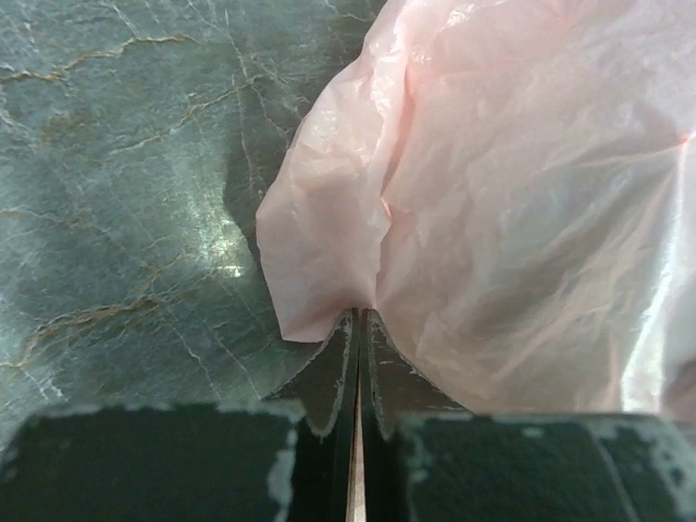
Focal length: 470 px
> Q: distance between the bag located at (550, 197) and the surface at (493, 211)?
20 mm.
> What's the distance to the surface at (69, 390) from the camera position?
112 mm.
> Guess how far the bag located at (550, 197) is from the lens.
152 mm.
